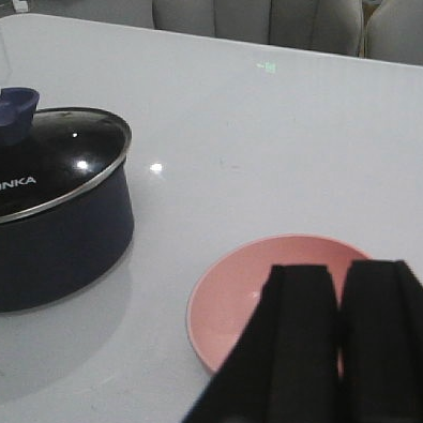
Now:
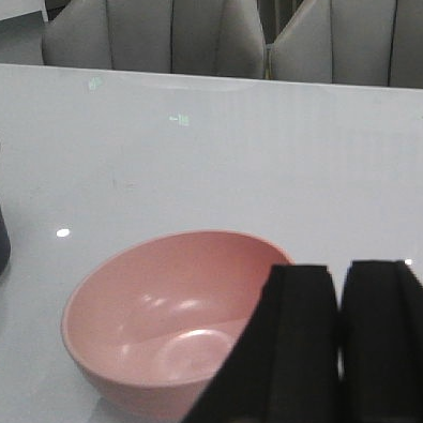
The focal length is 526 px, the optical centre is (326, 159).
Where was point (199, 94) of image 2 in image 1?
[297, 71]
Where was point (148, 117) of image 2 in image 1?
[250, 94]
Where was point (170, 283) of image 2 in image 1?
hidden
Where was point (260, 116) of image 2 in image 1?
[356, 100]
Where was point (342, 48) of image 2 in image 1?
out of view
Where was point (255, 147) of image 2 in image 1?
[350, 135]
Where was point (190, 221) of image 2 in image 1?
[288, 211]
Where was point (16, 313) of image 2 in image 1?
[140, 288]
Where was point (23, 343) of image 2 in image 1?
[146, 318]
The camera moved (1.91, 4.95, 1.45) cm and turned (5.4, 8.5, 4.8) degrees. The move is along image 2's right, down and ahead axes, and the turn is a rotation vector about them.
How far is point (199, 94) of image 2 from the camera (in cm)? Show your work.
Same point in image 1: (297, 71)
Lens distortion: small
Without the rotation = (297, 71) rotated by (-5.4, -8.5, -4.8) degrees = (213, 126)
Disparity in y = 126 − 94 = 32 px
Pixels from centre = 126 − 159 = -33 px
Depth = (focal length × move down − pixels from centre × move ahead) ÷ disparity = (526 × 4.95 − (-33) × 1.45) ÷ 32 = (2603.7 − (-47.85)) ÷ 32 = 2651.55 ÷ 32 = 82.9 cm
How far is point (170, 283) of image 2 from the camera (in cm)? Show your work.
Same point in image 1: hidden, so can't triangulate
Depth by eye ≈ 37.4 cm
